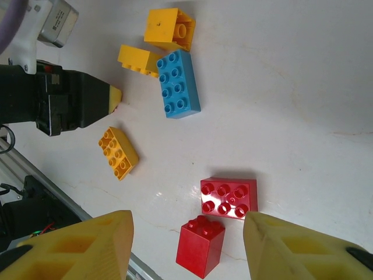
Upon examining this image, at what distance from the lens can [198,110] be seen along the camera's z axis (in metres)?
0.234

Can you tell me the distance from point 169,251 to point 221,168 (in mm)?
122

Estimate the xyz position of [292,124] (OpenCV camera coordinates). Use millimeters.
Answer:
(88, -12, 187)

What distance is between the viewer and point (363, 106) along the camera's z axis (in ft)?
0.525

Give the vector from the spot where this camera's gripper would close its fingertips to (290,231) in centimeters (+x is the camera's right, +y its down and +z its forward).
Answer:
(3.2, -0.4, -2.0)

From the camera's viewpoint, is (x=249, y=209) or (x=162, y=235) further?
(x=162, y=235)

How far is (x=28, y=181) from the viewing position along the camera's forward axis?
460 mm

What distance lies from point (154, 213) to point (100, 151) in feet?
0.419

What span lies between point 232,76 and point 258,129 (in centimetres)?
5.7

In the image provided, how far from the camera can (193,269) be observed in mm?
207

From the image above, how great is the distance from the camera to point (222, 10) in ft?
0.724

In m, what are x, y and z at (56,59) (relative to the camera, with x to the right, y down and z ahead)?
(-0.229, -0.143, 0.404)

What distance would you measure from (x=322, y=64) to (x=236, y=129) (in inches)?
3.35

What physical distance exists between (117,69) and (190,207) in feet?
0.670

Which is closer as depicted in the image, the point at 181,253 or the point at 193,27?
the point at 181,253

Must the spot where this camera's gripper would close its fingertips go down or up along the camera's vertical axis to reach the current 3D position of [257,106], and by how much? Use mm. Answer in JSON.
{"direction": "up", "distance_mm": 63}

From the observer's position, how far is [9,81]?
205mm

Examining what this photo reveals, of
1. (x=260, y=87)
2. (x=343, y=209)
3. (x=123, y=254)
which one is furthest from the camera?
(x=260, y=87)

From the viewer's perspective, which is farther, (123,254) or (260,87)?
(260,87)

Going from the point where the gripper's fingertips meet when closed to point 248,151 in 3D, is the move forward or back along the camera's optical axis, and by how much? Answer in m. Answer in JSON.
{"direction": "forward", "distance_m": 0.115}

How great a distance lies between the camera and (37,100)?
0.224 m

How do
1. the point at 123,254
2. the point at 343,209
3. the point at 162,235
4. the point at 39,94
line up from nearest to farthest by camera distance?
1. the point at 123,254
2. the point at 343,209
3. the point at 39,94
4. the point at 162,235

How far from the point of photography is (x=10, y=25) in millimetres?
190

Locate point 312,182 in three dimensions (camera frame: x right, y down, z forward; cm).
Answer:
(10.0, 3.3, 17.9)

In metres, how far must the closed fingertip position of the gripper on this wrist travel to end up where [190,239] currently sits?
0.128

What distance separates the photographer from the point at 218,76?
0.737ft

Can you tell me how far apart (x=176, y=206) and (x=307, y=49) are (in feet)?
0.645
